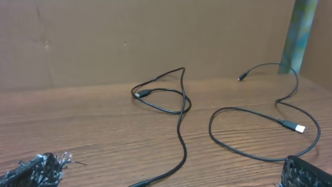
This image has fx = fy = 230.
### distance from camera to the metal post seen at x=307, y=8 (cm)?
62.2 cm.

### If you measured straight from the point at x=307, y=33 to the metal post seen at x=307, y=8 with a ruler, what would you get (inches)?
2.8 in.

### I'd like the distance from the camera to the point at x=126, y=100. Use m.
0.545 m.

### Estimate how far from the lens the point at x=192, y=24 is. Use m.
0.586 m.

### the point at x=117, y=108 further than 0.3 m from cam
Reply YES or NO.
YES.

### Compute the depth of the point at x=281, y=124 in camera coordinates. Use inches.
17.7 in.

